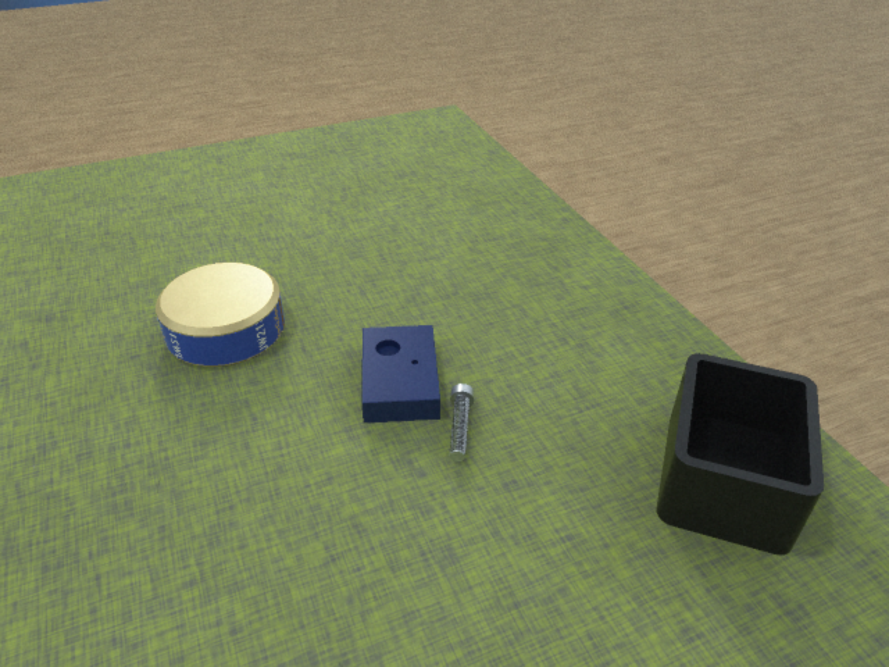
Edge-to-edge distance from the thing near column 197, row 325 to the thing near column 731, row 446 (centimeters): 27.4 cm
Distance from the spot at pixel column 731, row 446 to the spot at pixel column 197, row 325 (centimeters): 34.8 cm
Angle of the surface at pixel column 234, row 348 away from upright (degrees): 0 degrees
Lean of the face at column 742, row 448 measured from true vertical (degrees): 90 degrees
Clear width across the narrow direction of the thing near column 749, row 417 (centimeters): 6.0 cm
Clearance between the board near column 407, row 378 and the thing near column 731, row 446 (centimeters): 13.9 cm
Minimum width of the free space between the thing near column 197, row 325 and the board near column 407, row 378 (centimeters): 6.1 cm
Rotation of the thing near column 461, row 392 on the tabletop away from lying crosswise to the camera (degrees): 85 degrees
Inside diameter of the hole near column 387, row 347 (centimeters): 1.7 cm
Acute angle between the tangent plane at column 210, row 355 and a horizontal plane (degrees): 90 degrees
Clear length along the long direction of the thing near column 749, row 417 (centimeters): 8.1 cm
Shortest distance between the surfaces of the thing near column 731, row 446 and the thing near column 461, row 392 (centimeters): 11.2 cm
